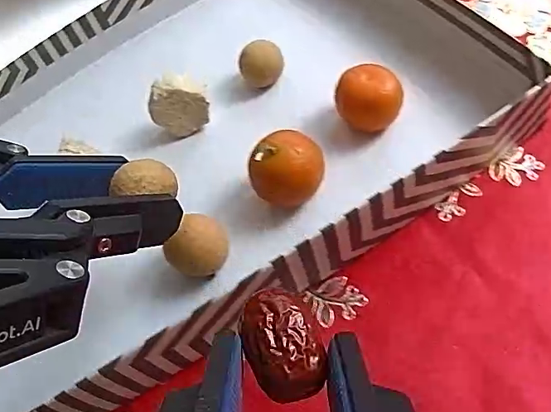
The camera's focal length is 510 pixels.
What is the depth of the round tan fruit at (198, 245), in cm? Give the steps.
Real size ~ 2.5 cm
Edges: (181, 272), (216, 220)
Size in the image = sqrt((216 - 181)**2 + (272 - 220)**2) = 63 px
Depth = focal length * real size / size in the image = 510 * 2.5 / 63 = 20.2 cm
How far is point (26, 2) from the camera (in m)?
2.109
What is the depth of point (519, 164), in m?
0.212
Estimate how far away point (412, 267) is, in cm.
20.0
